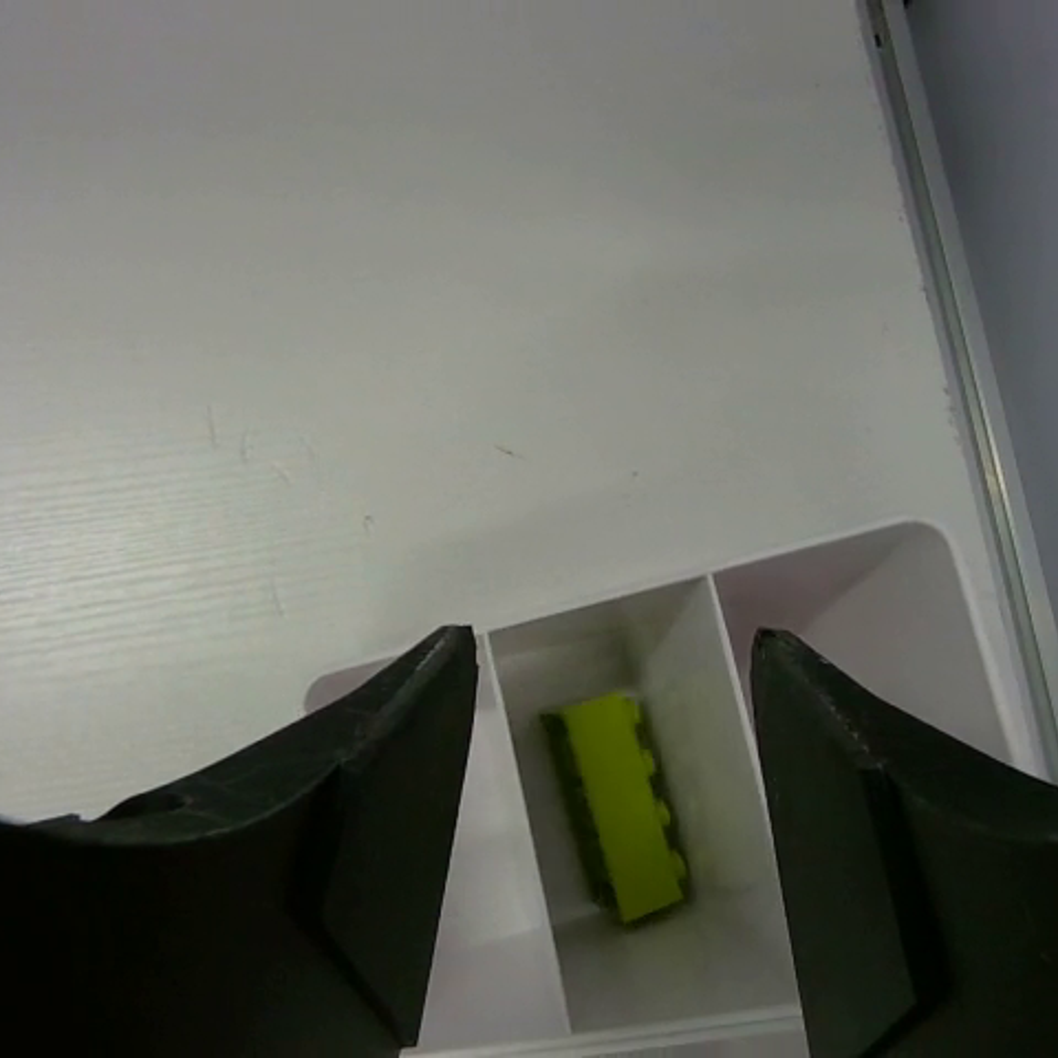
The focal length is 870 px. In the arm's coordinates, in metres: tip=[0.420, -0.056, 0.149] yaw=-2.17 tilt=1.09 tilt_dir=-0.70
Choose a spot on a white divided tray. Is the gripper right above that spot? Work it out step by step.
White divided tray: at (673, 981)
Where the gripper would land: (534, 684)
Offset right in the picture ≈ 0.029 m
Offset up in the picture ≈ -0.074 m
Picture right, in the arm's axes = (cos(yaw), sin(yaw)) = (cos(-2.17), sin(-2.17)) = (-0.564, -0.826)
Picture up, in the arm's axes = (-sin(yaw), cos(yaw)) = (0.826, -0.564)
Move = offset right × picture right + offset up × picture up = 0.029 × (-0.564, -0.826) + (-0.074) × (0.826, -0.564) = (-0.077, 0.018) m
Target = tip + move = (0.420, -0.056) + (-0.077, 0.018) = (0.343, -0.038) m
Length of the move = √((-0.077)² + 0.018²) = 0.079 m
Lined up (within 0.02 m)? 0.079 ≥ 0.02, so no
